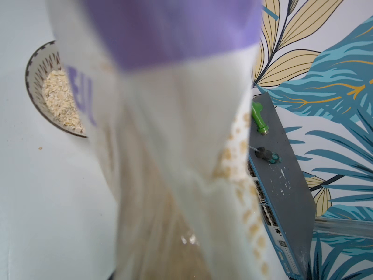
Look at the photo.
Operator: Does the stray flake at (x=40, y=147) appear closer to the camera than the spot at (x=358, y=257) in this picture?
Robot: yes
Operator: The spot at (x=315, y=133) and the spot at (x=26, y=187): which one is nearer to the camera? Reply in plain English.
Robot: Between the spot at (x=315, y=133) and the spot at (x=26, y=187), the lens is nearest to the spot at (x=26, y=187).
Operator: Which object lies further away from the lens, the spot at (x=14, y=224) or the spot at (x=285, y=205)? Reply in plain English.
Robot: Between the spot at (x=14, y=224) and the spot at (x=285, y=205), the one lying at greater depth is the spot at (x=285, y=205).
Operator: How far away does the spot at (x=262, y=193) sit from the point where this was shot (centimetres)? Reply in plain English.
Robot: In camera coordinates, the spot at (x=262, y=193) has a depth of 42.3 centimetres.
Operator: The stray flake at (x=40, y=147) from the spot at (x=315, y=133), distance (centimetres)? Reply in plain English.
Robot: The 3D distance between the stray flake at (x=40, y=147) and the spot at (x=315, y=133) comes to 71.8 centimetres.
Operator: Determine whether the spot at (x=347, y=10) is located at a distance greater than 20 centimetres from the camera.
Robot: yes
